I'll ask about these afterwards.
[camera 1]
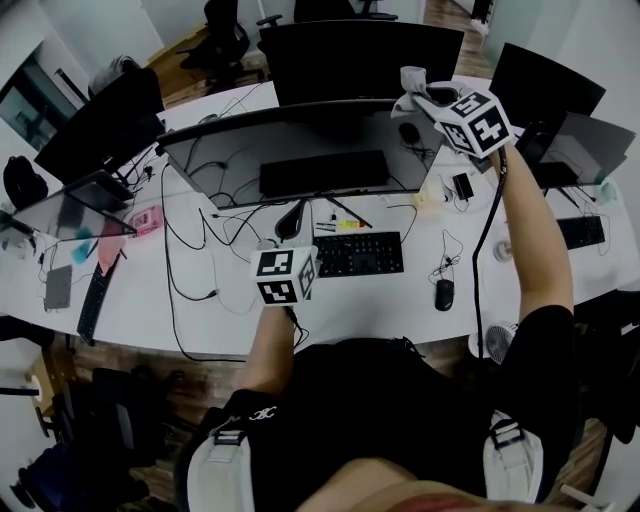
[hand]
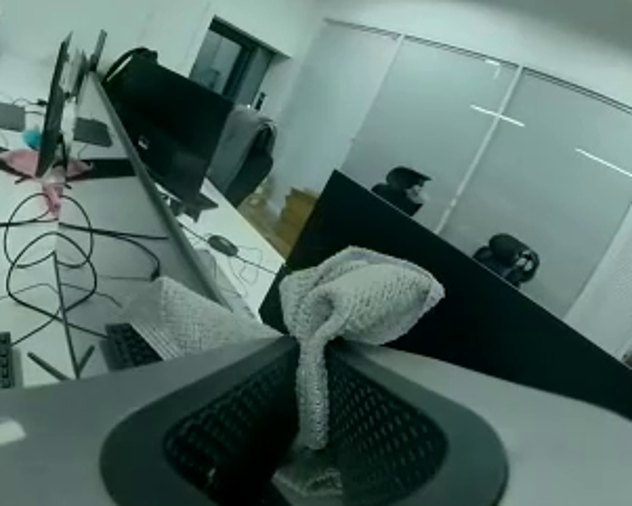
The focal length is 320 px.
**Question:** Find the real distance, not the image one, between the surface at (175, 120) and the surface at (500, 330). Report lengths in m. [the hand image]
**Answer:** 1.1 meters

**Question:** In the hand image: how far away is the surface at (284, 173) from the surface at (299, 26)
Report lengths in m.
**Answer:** 1.9 meters

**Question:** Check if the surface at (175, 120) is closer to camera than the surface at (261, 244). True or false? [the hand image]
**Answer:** true

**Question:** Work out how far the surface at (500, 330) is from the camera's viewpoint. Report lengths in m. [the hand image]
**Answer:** 0.4 meters

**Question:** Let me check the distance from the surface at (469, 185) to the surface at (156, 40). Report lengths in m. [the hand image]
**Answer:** 3.2 meters

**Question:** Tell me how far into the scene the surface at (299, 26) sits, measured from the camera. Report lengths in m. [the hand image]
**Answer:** 3.2 meters

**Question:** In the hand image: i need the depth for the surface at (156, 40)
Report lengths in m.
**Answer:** 2.4 meters

